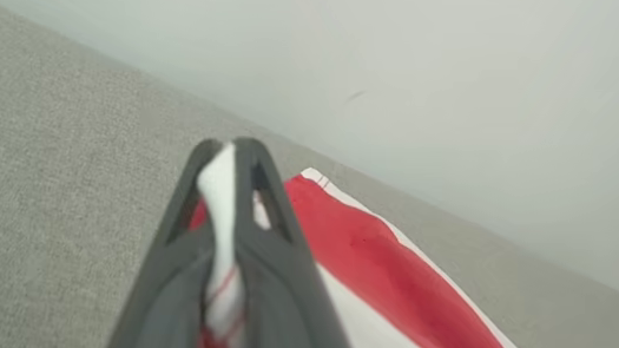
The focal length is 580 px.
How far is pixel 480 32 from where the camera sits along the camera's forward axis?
578 millimetres

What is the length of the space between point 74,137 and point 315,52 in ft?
0.99

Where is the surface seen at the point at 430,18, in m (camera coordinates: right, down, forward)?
(0.113, -0.147, 0.559)

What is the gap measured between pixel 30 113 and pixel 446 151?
467 mm

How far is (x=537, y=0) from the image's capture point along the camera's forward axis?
570 mm

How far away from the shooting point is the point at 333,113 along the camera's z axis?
23.72 inches

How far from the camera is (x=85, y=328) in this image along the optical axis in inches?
8.66

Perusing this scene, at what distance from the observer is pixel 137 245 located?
270 mm

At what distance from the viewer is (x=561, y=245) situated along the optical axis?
78.0 centimetres

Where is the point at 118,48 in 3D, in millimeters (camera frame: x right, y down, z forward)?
(-175, -116, 511)

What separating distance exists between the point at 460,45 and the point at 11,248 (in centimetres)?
47.4

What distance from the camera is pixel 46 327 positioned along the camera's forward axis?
21.0 cm

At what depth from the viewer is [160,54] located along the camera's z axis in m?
0.53

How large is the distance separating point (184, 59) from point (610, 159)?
495 millimetres

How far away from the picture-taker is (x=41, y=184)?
0.860 ft

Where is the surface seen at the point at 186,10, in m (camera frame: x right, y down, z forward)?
(-0.109, -0.148, 0.505)
